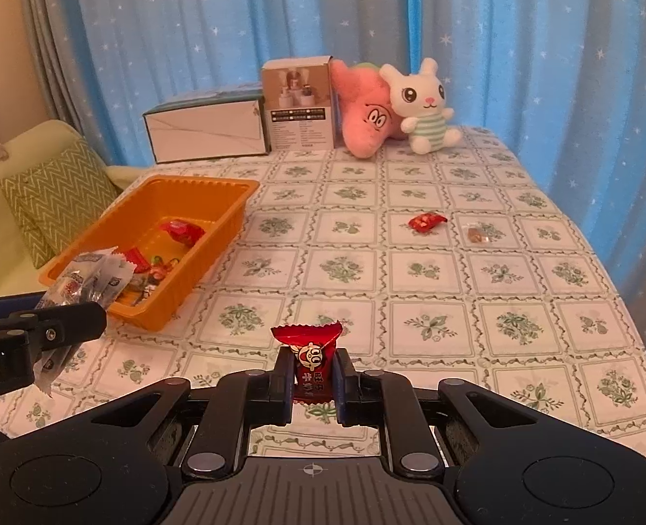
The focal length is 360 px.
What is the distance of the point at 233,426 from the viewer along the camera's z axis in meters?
0.07

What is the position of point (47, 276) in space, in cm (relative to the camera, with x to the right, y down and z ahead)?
(-35.3, 1.6, 36.8)

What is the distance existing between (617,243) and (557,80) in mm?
566

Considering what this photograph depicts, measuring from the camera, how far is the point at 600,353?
0.974 ft

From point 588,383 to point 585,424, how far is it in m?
0.05

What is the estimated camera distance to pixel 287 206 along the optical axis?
0.56 meters

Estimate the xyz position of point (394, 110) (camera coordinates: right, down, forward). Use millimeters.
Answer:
(139, -293, 653)

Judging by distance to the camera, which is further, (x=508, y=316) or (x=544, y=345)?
(x=508, y=316)

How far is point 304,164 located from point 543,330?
19.80 inches

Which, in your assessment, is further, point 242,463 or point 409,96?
point 409,96

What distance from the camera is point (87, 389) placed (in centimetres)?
31.4

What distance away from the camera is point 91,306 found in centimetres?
14.9

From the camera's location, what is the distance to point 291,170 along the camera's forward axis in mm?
655

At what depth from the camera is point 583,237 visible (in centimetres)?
44.7

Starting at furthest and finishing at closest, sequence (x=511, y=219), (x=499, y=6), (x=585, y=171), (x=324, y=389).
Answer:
(x=585, y=171) > (x=499, y=6) > (x=511, y=219) > (x=324, y=389)

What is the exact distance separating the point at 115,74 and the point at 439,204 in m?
1.30

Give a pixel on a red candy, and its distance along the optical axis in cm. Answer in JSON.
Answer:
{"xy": [309, 359], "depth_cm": 13.0}

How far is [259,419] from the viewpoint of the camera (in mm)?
86
